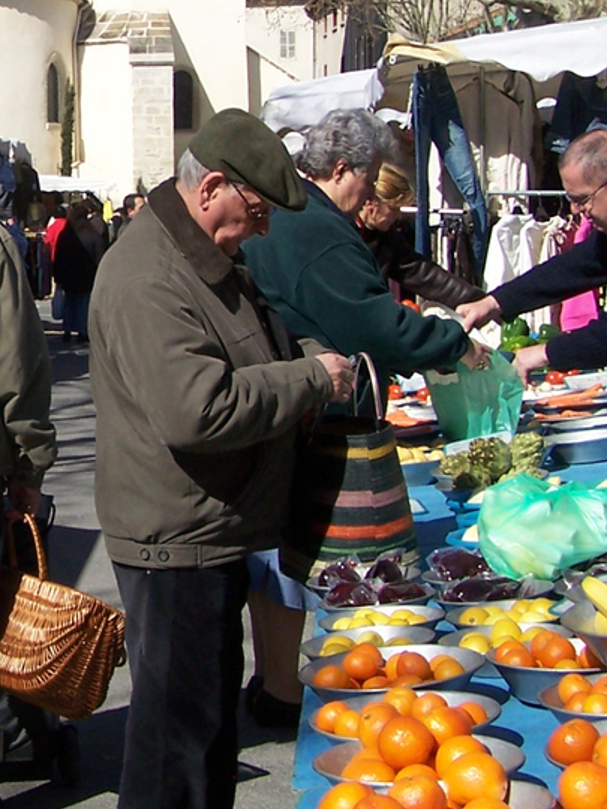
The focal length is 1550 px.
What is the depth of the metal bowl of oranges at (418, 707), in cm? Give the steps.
Endpoints: (312, 721), (496, 712)
True size ~ 32.8 cm
Size in pixels = sqrt((496 - 312)**2 + (721 - 712)**2) = 184 px
Depth = focal length * true size / size in pixels = 1550 * 32.8 / 184 = 276.3 cm
